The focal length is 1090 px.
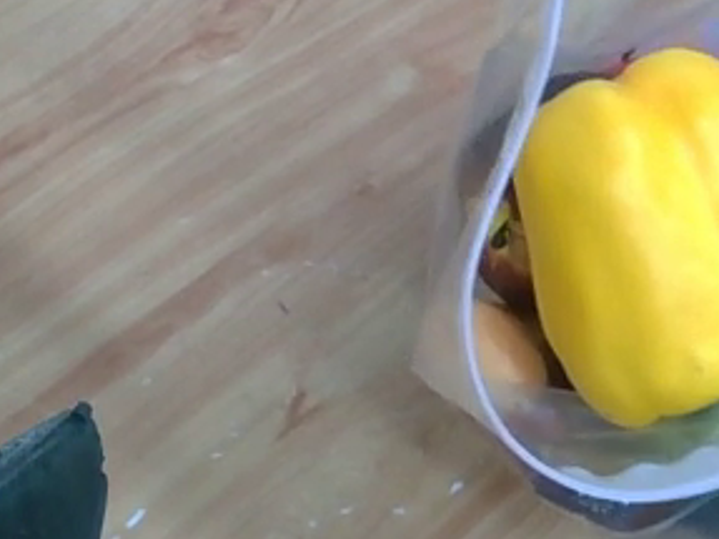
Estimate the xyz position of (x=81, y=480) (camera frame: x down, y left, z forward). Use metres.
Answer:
(0.027, 0.036, 0.140)

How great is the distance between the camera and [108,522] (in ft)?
1.316

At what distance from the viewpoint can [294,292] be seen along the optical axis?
0.461 metres

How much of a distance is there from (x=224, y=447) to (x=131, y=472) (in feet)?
0.118

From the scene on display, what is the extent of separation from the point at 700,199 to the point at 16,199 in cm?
31.5

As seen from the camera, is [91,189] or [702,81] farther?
[91,189]

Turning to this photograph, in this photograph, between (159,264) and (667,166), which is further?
(159,264)

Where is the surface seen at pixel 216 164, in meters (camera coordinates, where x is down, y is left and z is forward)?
(-0.046, 0.062, 0.481)

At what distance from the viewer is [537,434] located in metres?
0.228

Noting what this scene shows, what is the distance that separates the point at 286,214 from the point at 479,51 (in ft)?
0.465

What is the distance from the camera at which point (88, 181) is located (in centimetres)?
46.5

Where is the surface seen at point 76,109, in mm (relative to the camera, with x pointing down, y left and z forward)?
(-69, 122, 480)

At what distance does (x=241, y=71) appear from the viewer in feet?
1.665

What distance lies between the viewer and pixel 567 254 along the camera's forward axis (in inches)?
8.97

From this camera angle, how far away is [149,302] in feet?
1.459

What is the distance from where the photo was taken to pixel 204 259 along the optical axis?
45.9 centimetres

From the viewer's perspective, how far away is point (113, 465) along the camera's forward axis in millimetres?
411

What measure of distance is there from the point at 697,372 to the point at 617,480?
2.8 centimetres

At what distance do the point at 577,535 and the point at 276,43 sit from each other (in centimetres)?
26.4

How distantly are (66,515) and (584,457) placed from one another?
12.1 cm
